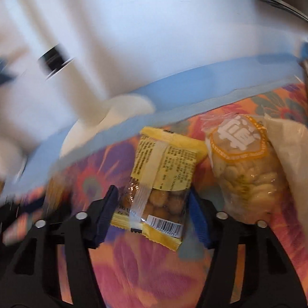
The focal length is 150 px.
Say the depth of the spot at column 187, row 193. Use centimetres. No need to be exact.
11 cm
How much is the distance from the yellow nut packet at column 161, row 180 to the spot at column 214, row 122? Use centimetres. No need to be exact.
9 cm
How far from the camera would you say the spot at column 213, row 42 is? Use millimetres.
216 mm
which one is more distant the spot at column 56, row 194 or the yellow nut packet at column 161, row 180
The spot at column 56, row 194
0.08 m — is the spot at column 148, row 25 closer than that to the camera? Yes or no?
No
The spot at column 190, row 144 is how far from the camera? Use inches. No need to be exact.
5 in
